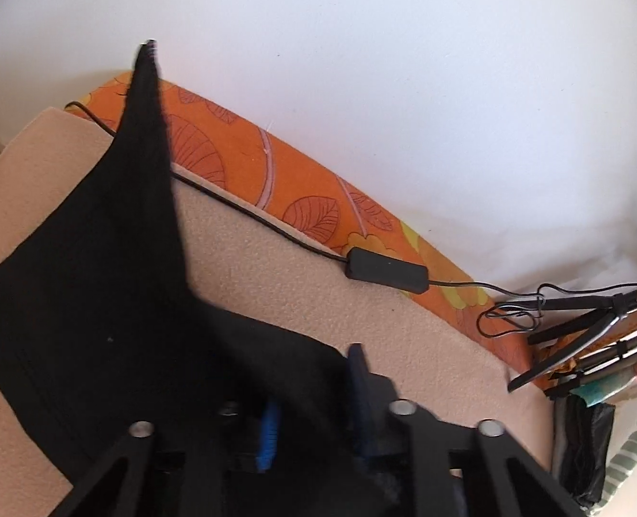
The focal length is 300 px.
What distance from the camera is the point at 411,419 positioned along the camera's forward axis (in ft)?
0.233

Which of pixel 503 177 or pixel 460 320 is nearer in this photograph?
pixel 503 177

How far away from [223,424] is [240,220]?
0.133 metres

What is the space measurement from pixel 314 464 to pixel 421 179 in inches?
8.90

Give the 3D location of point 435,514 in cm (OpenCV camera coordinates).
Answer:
(2.4, 5.1, 3.9)

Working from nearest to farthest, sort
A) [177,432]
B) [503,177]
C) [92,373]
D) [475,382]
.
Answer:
[177,432], [92,373], [503,177], [475,382]

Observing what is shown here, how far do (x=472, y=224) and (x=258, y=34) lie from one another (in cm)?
24.9

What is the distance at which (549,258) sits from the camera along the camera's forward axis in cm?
25.0

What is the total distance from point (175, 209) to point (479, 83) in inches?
8.42

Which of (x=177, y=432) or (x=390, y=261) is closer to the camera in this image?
(x=177, y=432)

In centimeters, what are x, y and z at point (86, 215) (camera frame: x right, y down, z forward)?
(-12.4, -2.6, 12.2)

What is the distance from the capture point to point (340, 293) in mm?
196

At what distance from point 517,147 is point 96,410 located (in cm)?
31.2

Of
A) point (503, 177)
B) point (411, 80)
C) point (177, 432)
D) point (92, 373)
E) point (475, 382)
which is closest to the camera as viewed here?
point (177, 432)

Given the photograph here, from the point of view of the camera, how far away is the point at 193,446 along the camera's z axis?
0.199 feet

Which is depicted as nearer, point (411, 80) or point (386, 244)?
point (411, 80)

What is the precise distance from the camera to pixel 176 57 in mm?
191

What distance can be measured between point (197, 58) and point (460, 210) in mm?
270

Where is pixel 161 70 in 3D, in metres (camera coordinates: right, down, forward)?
(-0.142, -0.175, 0.201)

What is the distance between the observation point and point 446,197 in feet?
0.799

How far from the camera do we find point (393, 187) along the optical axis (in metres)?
0.253

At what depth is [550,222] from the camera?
0.219 metres

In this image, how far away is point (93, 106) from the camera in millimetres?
158
